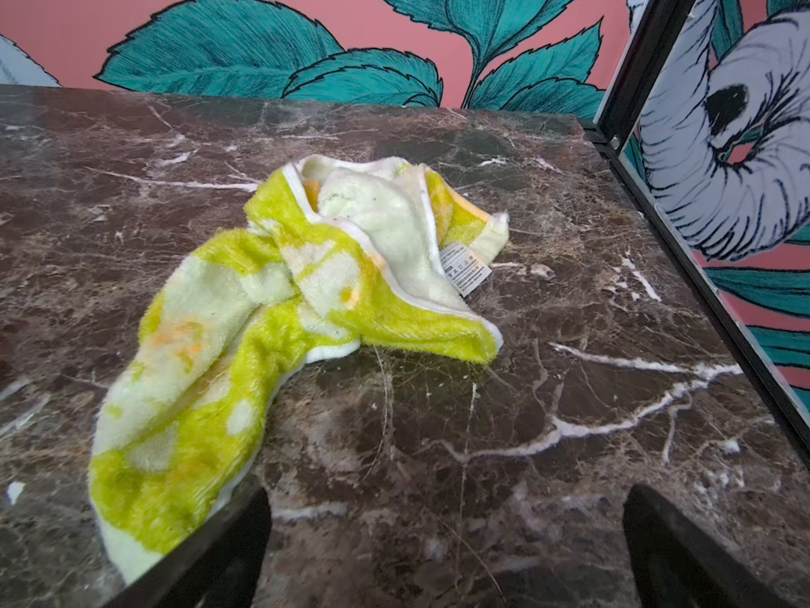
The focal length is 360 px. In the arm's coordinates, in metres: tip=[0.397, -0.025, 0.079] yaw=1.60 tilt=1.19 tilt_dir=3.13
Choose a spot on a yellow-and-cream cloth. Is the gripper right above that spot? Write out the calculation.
Yellow-and-cream cloth: at (316, 282)
Going straight down, the gripper lands at: (428, 549)
Gap right in the image ≈ -0.060 m
Gap up in the image ≈ 0.092 m
Image right, in the arm's axes = (cos(yaw), sin(yaw)) = (cos(1.60), sin(1.60)) = (-0.029, 1.000)
Image up, in the arm's axes = (-sin(yaw), cos(yaw)) = (-1.000, -0.029)
Move = gap right · image right + gap up · image up = -0.060 · (-0.029, 1.000) + 0.092 · (-1.000, -0.029) = (-0.090, -0.063) m
Goal = tip + move = (0.397, -0.025) + (-0.090, -0.063) = (0.307, -0.088) m
Length of the move = √((-0.090)² + (-0.063)²) = 0.110 m
Lined up (within 0.02 m)? 0.110 ≥ 0.02, so no
